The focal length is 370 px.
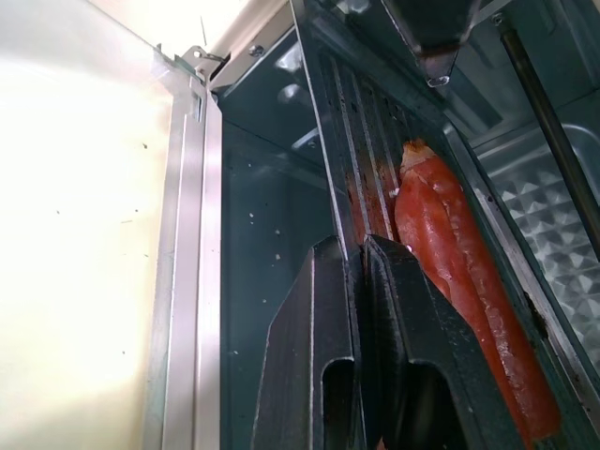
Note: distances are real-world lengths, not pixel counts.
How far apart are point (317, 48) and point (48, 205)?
0.128 metres

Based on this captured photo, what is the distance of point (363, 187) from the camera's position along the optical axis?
121 millimetres

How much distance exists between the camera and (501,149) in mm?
293

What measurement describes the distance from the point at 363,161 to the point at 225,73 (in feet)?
0.312

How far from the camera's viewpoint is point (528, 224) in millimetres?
284

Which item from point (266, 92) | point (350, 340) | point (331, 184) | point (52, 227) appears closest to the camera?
point (350, 340)

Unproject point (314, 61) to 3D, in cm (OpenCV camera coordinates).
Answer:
(0.7, -5.7, 12.9)

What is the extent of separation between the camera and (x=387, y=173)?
0.473 ft

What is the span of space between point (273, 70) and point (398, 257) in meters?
0.141

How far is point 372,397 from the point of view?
0.227 feet

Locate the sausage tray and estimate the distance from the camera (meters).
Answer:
(375, 206), 0.123 meters

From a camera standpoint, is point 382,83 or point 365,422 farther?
point 382,83

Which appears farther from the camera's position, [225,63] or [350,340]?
[225,63]

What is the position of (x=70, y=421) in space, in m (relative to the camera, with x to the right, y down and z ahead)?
(-0.080, 0.070, 0.130)

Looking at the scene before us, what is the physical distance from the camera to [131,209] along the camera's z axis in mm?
178

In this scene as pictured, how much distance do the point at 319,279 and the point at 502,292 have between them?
0.087 metres

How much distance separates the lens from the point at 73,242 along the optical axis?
0.504 ft

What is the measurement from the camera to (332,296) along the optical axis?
6.9 cm
